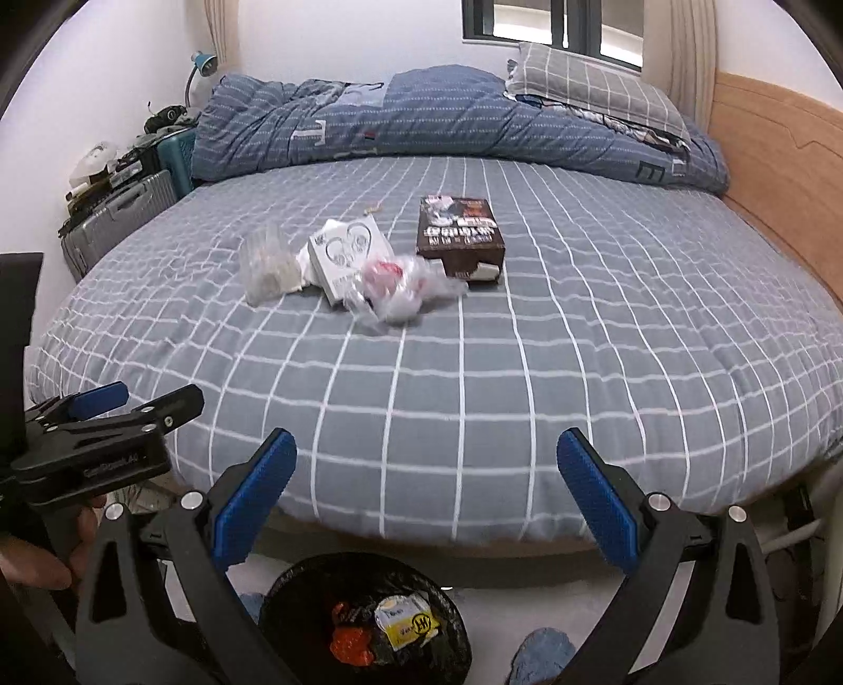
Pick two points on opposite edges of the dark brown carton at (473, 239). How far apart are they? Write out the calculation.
True span: about 9.2 cm
Endpoints: (418, 234), (504, 242)
Span in pixels = sqrt((504 - 418)^2 + (242 - 234)^2) = 86 px
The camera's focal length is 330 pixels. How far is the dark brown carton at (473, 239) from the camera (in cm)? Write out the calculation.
Depth = focal length * true span / span in pixels = 330 * 9.2 / 86 = 35.3 cm
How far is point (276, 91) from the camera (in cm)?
81.3
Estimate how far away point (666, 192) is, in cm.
77.6
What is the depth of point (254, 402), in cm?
23.0
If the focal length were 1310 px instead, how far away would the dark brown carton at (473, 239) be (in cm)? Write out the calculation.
Depth = focal length * true span / span in pixels = 1310 * 9.2 / 86 = 140.1 cm
